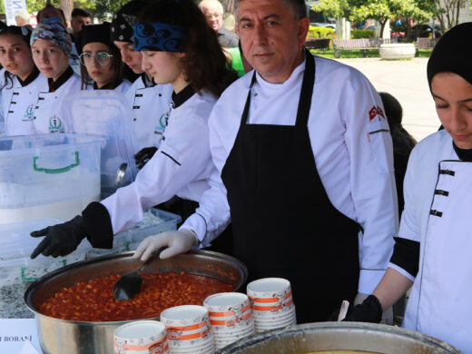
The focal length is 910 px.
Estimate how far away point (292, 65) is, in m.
2.51
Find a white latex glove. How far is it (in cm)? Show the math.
Position in the image: (168, 241)
Opposite edges: (133, 253), (197, 237)
Size in pixels = sqrt((197 - 133)^2 + (253 - 237)^2) = 66 px
True size: about 17.4 cm
Depth = focal length * true size / size in pixels = 910 * 17.4 / 66 = 239.9 cm
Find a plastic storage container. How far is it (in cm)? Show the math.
Position in the image: (109, 128)
Opposite edges: (90, 90), (125, 184)
Size in pixels = sqrt((125 - 90)^2 + (184 - 90)^2) = 100 px
True size: about 35.0 cm
Depth = focal length * true size / size in pixels = 910 * 35.0 / 100 = 318.5 cm
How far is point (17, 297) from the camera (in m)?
2.40
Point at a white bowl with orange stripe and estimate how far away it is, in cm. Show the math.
Position in the image: (187, 326)
Opposite edges: (161, 315), (211, 337)
Size in pixels = sqrt((211 - 161)^2 + (337 - 315)^2) = 55 px
True size: about 11.7 cm
Depth = focal length * true size / size in pixels = 910 * 11.7 / 55 = 193.6 cm
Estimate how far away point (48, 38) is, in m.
3.90
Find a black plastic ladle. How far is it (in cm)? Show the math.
Position in the image: (132, 280)
Opposite edges: (115, 299), (163, 247)
Size in pixels = sqrt((163 - 115)^2 + (299 - 247)^2) = 71 px
True size: about 17.7 cm
Depth = focal length * true size / size in pixels = 910 * 17.7 / 71 = 226.9 cm
